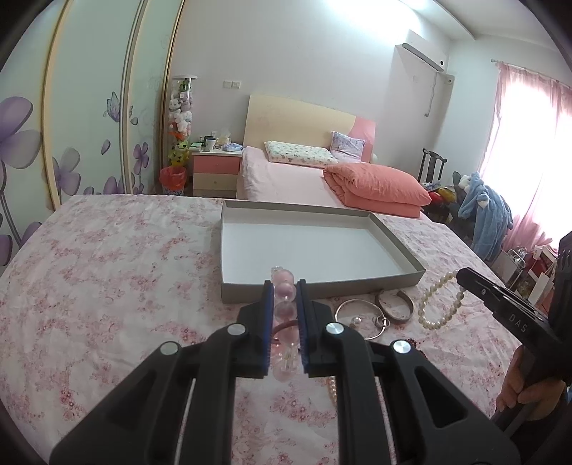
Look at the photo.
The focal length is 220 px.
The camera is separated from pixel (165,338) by 18.6 centimeters.
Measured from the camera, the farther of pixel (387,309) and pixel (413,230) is pixel (413,230).
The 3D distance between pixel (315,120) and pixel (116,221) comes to 221.2 centimeters.
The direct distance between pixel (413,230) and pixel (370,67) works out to 242.7 centimeters.
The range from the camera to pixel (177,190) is 180.7 centimeters.
